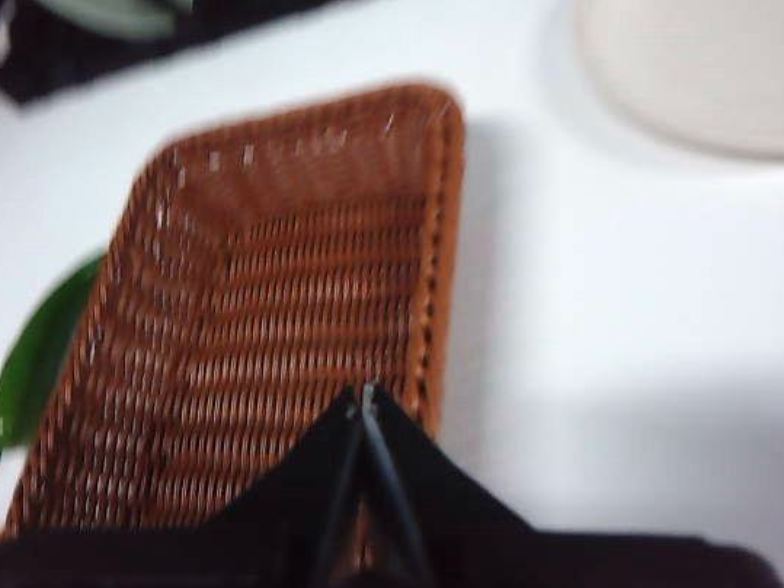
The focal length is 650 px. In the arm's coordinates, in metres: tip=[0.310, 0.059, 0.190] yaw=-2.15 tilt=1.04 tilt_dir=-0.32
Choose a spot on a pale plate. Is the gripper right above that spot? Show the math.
Pale plate: pixel (701, 38)
Going straight down, the gripper lands at: (532, 585)
Gap right in the picture ≈ 0.118 m
Gap up in the picture ≈ 0.232 m
Picture right, in the arm's axes = (cos(yaw), sin(yaw)) = (cos(-2.15), sin(-2.15)) = (-0.547, -0.837)
Picture up, in the arm's axes = (-sin(yaw), cos(yaw)) = (0.837, -0.547)
Move = gap right * picture right + gap up * picture up = 0.118 * (-0.547, -0.837) + 0.232 * (0.837, -0.547) = (0.130, -0.226) m
Target = tip + move = (0.310, 0.059) + (0.130, -0.226) = (0.440, -0.167) m
Length of the move = sqrt(0.130^2 + (-0.226)^2) = 0.261 m
Lined up (within 0.02 m)? 0.261 >= 0.02, so no
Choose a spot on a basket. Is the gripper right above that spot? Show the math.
Basket: pixel (269, 312)
Going straight down, the gripper lands at: (532, 585)
Gap right in the picture ≈ -0.117 m
Gap up in the picture ≈ 0.136 m
Picture right, in the arm's axes = (cos(yaw), sin(yaw)) = (cos(-2.15), sin(-2.15)) = (-0.547, -0.837)
Picture up, in the arm's axes = (-sin(yaw), cos(yaw)) = (0.837, -0.547)
Move = gap right * picture right + gap up * picture up = -0.117 * (-0.547, -0.837) + 0.136 * (0.837, -0.547) = (0.178, 0.024) m
Target = tip + move = (0.310, 0.059) + (0.178, 0.024) = (0.488, 0.083) m
Length of the move = sqrt(0.178^2 + 0.024^2) = 0.180 m
Lined up (within 0.02 m)? 0.180 >= 0.02, so no
